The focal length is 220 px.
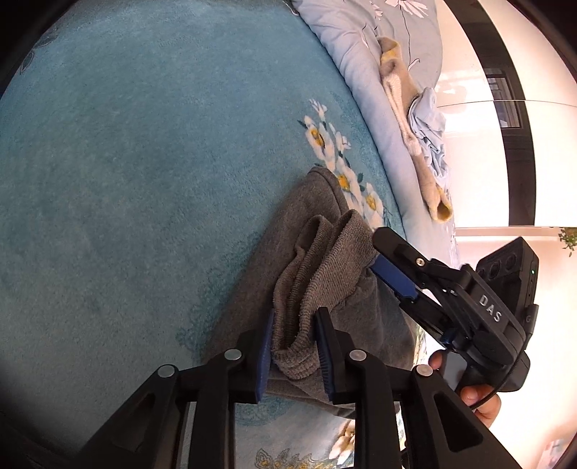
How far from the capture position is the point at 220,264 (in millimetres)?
158

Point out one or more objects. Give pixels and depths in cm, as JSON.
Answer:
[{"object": "teal blanket", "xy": [144, 180], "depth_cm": 11.8}]

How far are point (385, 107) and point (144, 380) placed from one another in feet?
1.643

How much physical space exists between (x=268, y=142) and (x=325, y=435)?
0.390 m

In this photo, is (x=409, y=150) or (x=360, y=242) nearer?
(x=360, y=242)

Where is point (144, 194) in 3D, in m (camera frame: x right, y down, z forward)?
(-0.097, -0.038, 0.118)

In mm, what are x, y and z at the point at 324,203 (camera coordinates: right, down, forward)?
(31, -49, 211)

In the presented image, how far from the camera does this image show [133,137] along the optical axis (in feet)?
0.360

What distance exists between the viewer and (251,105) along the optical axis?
0.611ft

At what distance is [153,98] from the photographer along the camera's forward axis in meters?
0.117

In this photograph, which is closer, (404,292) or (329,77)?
(404,292)

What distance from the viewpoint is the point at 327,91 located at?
0.279 m

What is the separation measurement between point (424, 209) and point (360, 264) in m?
0.421

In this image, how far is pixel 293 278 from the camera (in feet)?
0.544

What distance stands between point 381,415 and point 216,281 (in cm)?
13.7

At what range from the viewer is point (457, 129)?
1.060 m

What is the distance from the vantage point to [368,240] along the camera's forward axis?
17.7 centimetres

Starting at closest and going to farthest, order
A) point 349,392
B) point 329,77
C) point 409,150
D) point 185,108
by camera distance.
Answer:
point 349,392
point 185,108
point 329,77
point 409,150
